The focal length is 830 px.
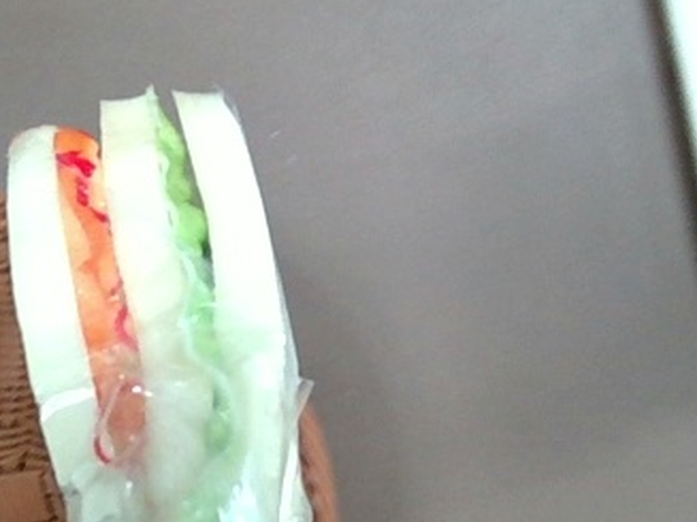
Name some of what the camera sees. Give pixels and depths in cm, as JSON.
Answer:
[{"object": "sandwich", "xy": [152, 333], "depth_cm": 13.9}]

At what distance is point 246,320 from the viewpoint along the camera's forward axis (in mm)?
146

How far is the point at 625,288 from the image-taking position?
0.40m

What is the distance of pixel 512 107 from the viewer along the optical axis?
392 millimetres

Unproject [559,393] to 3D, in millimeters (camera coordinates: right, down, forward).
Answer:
(99, 63, 406)

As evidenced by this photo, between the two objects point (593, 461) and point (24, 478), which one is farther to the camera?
point (593, 461)

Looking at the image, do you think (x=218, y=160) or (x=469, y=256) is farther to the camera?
(x=469, y=256)

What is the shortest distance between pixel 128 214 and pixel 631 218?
0.30 m

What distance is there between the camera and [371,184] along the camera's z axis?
15.42 inches

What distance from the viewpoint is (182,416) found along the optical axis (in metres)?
0.13

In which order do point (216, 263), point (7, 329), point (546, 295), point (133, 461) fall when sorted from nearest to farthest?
1. point (133, 461)
2. point (216, 263)
3. point (7, 329)
4. point (546, 295)

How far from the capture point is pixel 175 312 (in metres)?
0.14

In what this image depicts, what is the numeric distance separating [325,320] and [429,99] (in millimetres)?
114

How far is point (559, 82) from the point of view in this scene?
1.289ft

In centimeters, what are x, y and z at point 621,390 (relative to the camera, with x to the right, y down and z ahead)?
(12.8, 6.2, 40.8)

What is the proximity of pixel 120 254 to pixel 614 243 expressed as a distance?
11.89 inches

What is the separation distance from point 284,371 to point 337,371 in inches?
10.09

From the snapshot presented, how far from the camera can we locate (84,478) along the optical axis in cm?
12.8
